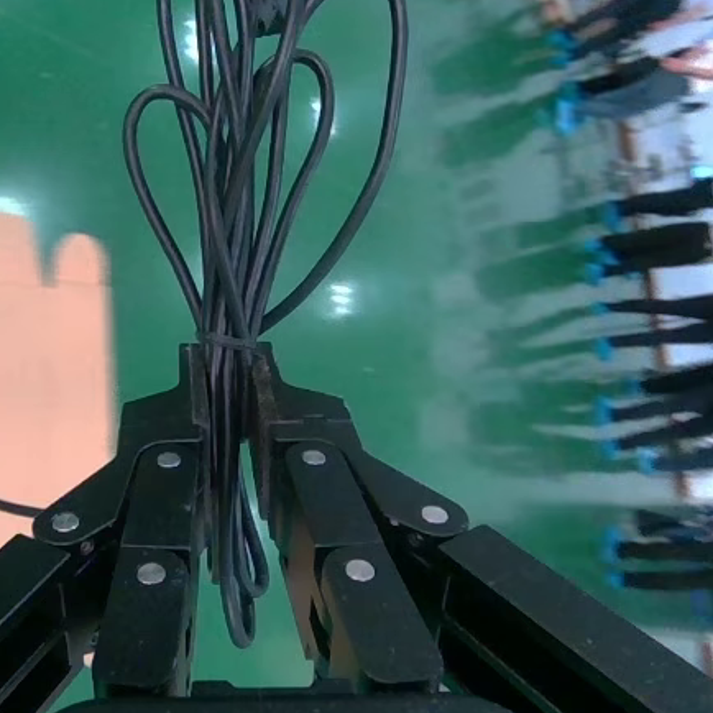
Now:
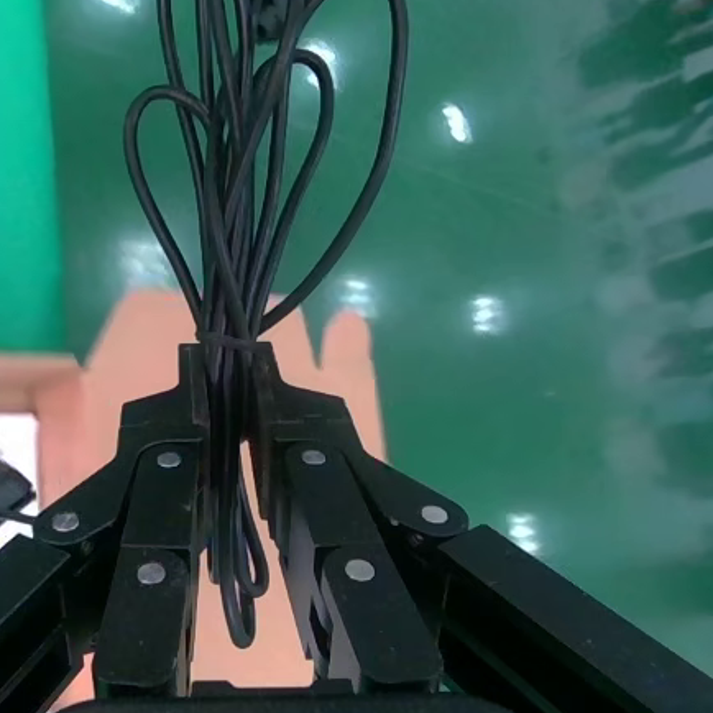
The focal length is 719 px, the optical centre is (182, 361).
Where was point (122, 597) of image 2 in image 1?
on the gripper
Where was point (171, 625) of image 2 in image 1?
on the gripper
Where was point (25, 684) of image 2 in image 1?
on the gripper
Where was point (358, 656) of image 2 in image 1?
on the gripper
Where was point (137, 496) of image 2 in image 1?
on the gripper
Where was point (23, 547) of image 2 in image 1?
on the gripper
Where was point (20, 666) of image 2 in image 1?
on the gripper
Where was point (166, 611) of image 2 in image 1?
on the gripper
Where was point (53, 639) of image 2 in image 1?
on the gripper
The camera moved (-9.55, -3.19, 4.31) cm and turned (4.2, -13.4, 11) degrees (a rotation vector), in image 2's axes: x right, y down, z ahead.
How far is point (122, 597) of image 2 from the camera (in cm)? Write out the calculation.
In image 1: it moves with the camera, so can't triangulate
Estimated depth ≈ 8.5 cm
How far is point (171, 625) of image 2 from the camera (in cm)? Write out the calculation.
In image 1: it moves with the camera, so can't triangulate
Estimated depth ≈ 8.1 cm
